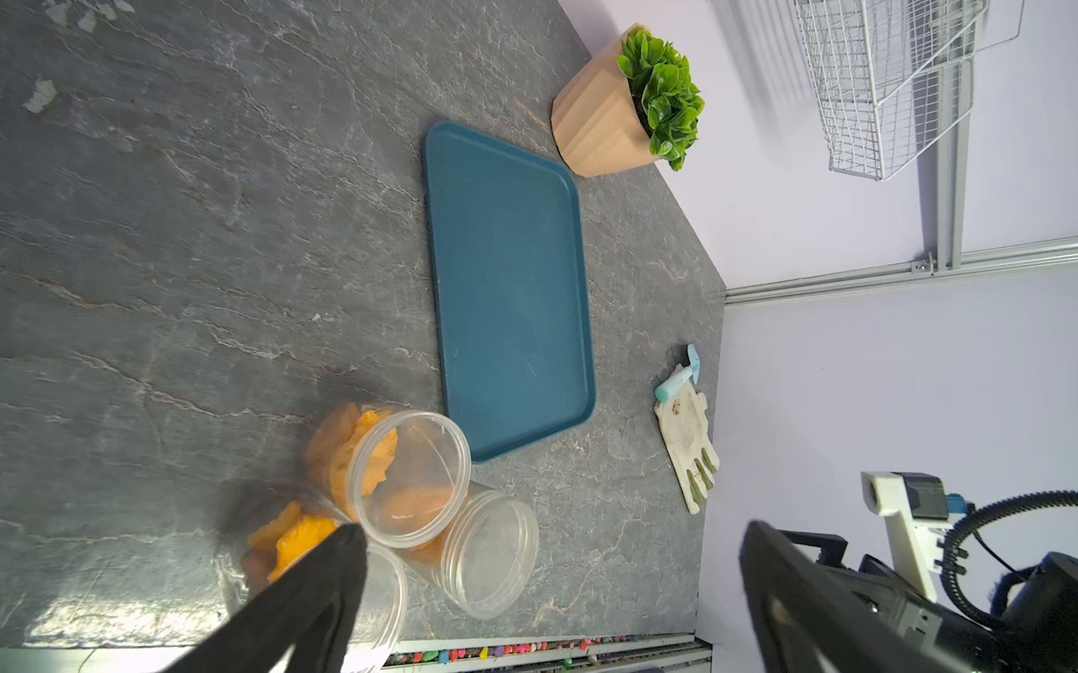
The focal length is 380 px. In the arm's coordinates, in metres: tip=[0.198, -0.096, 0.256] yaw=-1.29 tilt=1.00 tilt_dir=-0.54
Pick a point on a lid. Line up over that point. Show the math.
Lid: at (507, 524)
Going straight down, the gripper lands at: (351, 477)
Error right in the picture ~ 0.098 m
Error up in the picture ~ -0.043 m
Picture right, in the arm's axes = (cos(yaw), sin(yaw)) = (cos(-1.29), sin(-1.29)) = (0.277, -0.961)
Picture up, in the arm's axes = (-sin(yaw), cos(yaw)) = (0.961, 0.277)
Move = error right * picture right + error up * picture up = 0.098 * (0.277, -0.961) + (-0.043) * (0.961, 0.277) = (-0.014, -0.106) m
Goal = tip + move = (0.198, -0.096) + (-0.014, -0.106) = (0.184, -0.202) m
Distance to move = sqrt((-0.014)**2 + (-0.106)**2) = 0.107 m
Lined up before moving (within 0.02 m)? 0.107 >= 0.02, so no
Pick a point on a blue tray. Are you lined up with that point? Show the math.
Blue tray: at (503, 204)
Going straight down, the gripper lands at: (351, 477)
Error right in the picture ~ 0.185 m
Error up in the picture ~ 0.222 m
Picture right, in the arm's axes = (cos(yaw), sin(yaw)) = (cos(-1.29), sin(-1.29)) = (0.277, -0.961)
Picture up, in the arm's axes = (-sin(yaw), cos(yaw)) = (0.961, 0.277)
Move = error right * picture right + error up * picture up = 0.185 * (0.277, -0.961) + 0.222 * (0.961, 0.277) = (0.265, -0.116) m
Goal = tip + move = (0.198, -0.096) + (0.265, -0.116) = (0.463, -0.212) m
Distance to move = sqrt(0.265**2 + (-0.116)**2) = 0.289 m
Lined up (within 0.02 m)? 0.289 >= 0.02, so no
